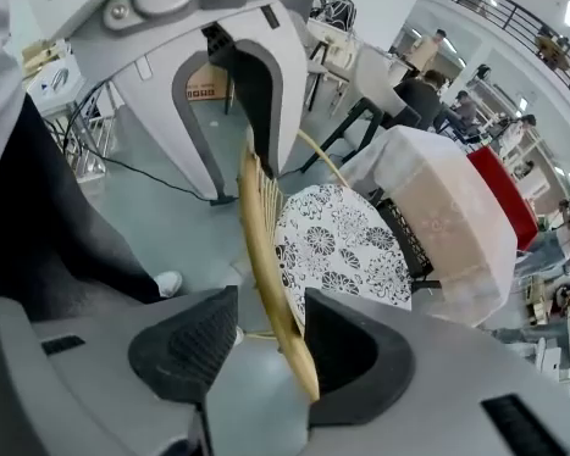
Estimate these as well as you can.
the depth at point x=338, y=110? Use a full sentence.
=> Point x=338, y=110 lies at roughly 1.857 m from the camera.
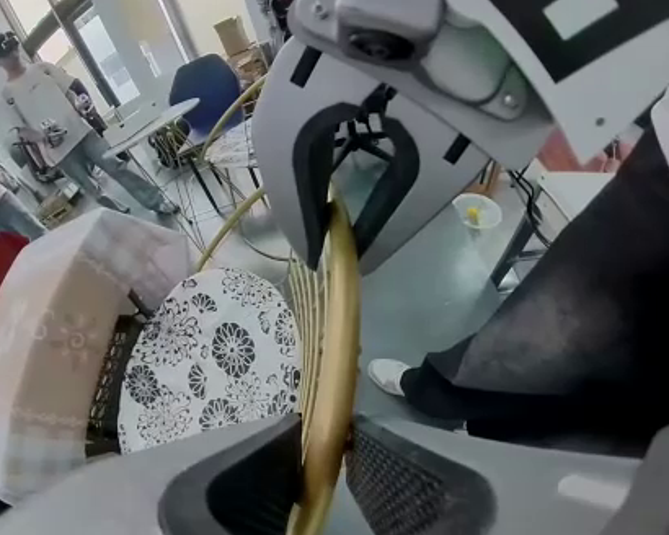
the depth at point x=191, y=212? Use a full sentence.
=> Point x=191, y=212 lies at roughly 1.589 m from the camera.
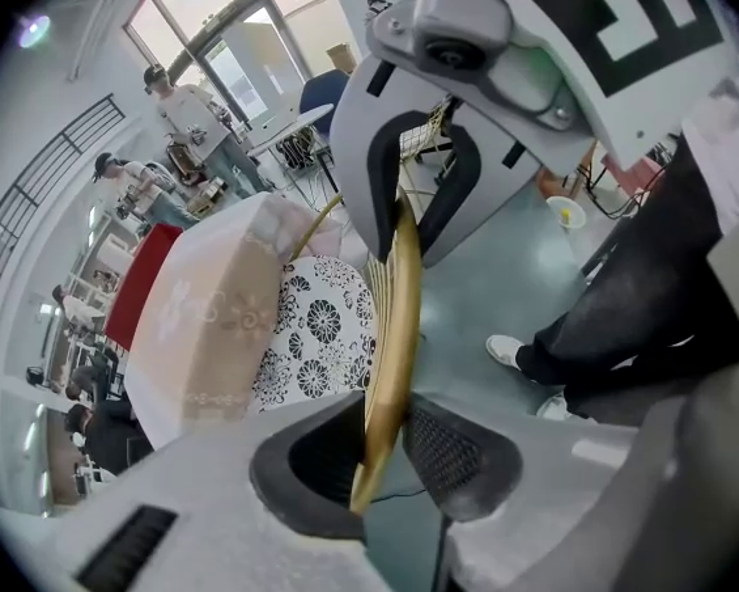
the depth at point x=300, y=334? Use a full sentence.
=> Point x=300, y=334 lies at roughly 0.445 m from the camera.
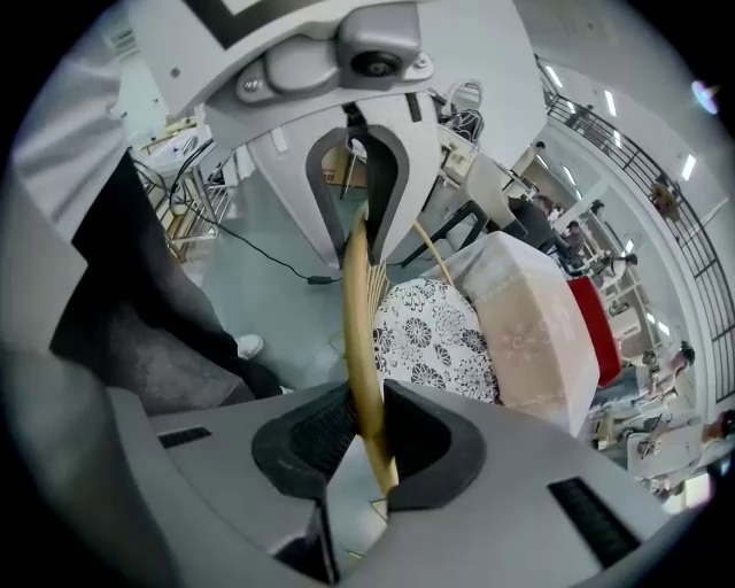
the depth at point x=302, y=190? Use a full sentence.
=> Point x=302, y=190 lies at roughly 0.082 m from the camera.
